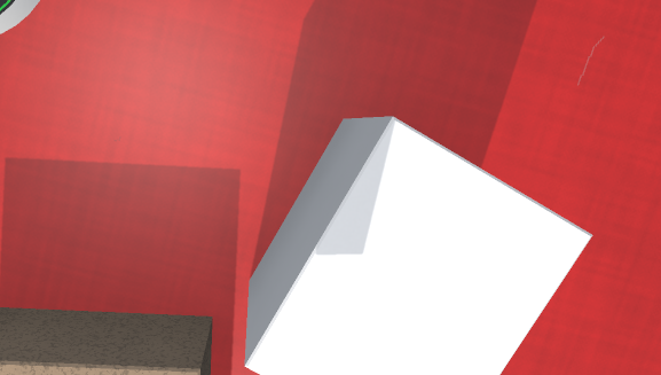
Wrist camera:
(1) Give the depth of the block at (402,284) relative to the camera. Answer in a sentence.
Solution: The block at (402,284) has a depth from the camera of 0.137m.
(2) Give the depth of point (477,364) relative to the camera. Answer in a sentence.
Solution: Point (477,364) has a depth from the camera of 0.142m.
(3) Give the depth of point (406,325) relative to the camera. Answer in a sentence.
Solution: Point (406,325) has a depth from the camera of 0.139m.
